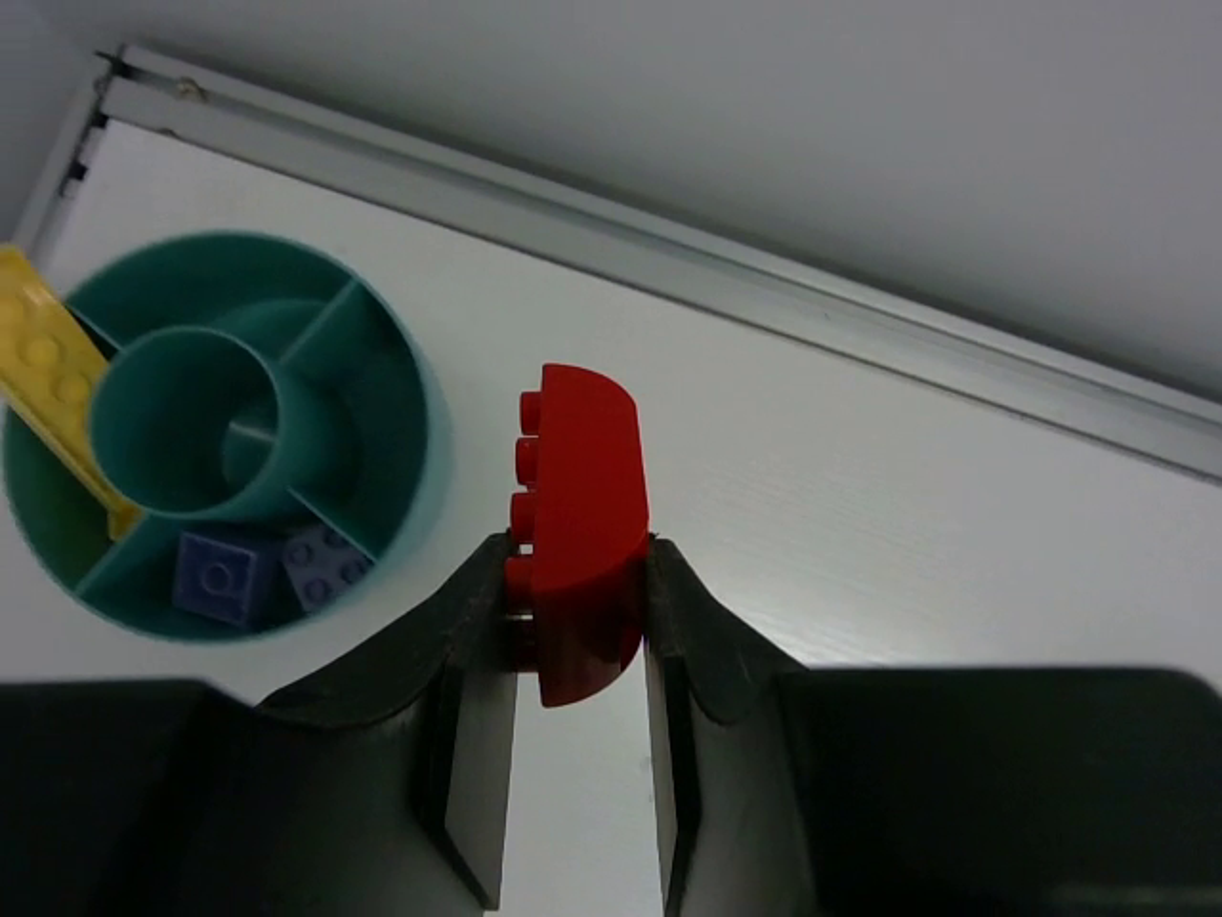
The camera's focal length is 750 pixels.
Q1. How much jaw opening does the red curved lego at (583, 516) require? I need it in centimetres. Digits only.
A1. 2.4

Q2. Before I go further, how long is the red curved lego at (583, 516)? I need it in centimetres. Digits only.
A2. 6.9

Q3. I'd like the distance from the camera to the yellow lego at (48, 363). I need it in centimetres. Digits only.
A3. 25.7

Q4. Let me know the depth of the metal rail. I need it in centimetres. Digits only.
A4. 40.0

